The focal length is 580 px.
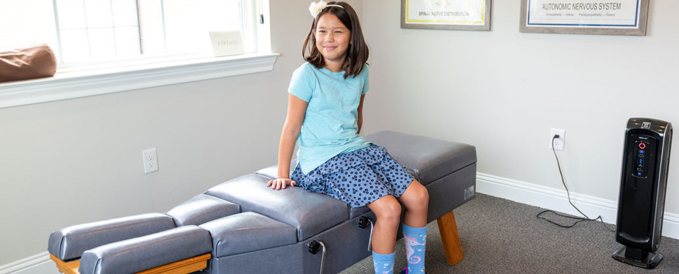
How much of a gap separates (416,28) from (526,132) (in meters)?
0.86

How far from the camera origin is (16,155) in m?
2.19

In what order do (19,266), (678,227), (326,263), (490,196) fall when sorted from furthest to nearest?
(490,196) > (678,227) > (19,266) > (326,263)

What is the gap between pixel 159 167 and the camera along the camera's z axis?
267cm

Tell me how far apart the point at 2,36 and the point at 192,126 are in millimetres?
884

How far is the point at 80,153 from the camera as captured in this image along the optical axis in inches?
93.3

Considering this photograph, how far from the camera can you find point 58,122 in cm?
229

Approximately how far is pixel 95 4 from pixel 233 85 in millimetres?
760

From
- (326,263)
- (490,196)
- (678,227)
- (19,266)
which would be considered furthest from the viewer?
(490,196)

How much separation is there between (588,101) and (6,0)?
2.60 meters

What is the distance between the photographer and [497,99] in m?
3.17

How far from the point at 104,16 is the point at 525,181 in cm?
227

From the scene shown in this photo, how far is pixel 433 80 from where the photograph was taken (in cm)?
340

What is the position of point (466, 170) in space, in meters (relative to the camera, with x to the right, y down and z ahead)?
(0.53, 0.14, 2.44)

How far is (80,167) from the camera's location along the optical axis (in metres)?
2.38

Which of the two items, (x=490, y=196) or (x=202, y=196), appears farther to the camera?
(x=490, y=196)

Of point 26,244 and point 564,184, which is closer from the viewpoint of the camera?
point 26,244

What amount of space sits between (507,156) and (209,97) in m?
1.63

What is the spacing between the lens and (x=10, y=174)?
2182mm

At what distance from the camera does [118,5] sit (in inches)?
101

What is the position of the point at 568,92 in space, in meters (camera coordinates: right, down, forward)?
(1.14, -0.22, 2.91)

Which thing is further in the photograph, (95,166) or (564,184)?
(564,184)

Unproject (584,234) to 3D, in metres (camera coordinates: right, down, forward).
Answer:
(1.16, 0.46, 2.78)
